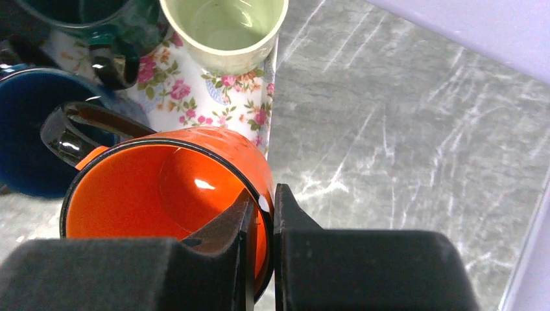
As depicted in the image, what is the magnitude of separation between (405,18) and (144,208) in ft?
1.035

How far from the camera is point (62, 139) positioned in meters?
0.118

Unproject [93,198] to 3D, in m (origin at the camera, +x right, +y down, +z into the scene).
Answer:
(-0.082, 0.020, 0.123)

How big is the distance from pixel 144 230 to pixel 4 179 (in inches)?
4.49

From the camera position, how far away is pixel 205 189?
0.175m

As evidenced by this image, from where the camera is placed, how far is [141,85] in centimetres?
26.8

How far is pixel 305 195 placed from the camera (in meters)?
0.301

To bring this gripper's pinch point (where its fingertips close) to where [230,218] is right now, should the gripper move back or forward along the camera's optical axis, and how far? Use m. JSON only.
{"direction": "back", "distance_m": 0.054}

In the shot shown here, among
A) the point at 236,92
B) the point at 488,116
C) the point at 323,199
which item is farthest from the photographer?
the point at 488,116

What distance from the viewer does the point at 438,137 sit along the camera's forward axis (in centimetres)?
31.8

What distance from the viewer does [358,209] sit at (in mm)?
310

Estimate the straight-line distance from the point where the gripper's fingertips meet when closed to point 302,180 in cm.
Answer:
15.3

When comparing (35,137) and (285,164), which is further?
(285,164)

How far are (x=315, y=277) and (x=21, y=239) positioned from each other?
350 mm

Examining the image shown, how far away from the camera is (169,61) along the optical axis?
27.0 centimetres

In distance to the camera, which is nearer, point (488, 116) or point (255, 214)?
point (255, 214)

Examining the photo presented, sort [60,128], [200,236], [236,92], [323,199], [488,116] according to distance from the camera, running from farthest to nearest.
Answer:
[488,116] > [323,199] > [236,92] > [60,128] > [200,236]

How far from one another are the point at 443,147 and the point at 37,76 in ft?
1.234

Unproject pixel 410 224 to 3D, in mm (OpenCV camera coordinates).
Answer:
(148, 80, 320)

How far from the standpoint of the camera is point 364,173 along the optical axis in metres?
0.308

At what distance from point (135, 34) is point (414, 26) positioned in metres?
0.279

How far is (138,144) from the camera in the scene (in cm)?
11.0

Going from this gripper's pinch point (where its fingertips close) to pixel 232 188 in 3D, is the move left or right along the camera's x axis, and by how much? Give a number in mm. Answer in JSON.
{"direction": "left", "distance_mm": 24}

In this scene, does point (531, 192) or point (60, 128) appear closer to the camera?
point (60, 128)

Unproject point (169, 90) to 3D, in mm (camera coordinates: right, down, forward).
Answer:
(-107, -62, 272)

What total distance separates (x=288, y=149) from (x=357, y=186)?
0.088m

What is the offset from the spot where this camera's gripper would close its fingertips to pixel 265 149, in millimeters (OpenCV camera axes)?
(-9, -23, 139)
